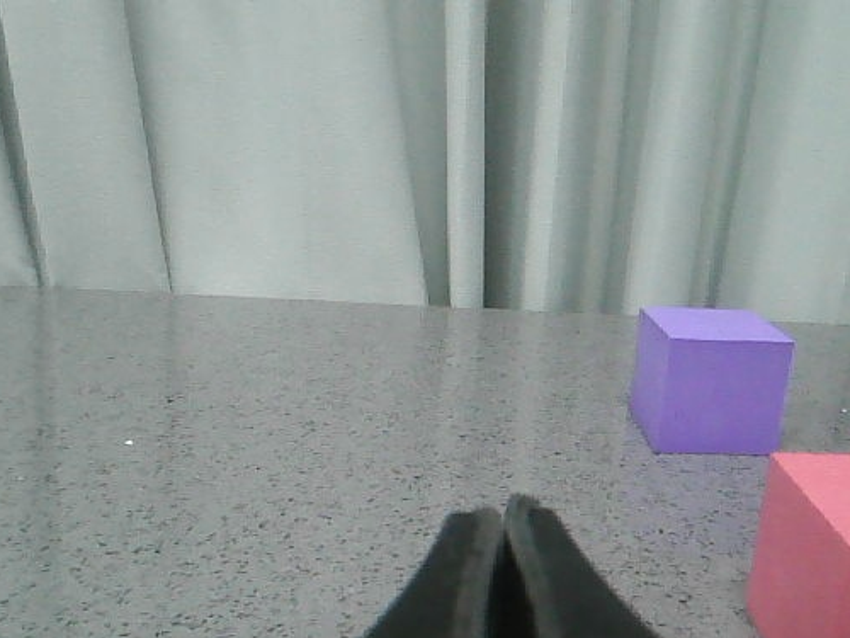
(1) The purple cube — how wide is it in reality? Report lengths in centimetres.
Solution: 7.7 cm
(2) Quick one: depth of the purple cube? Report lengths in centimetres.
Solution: 40.0 cm
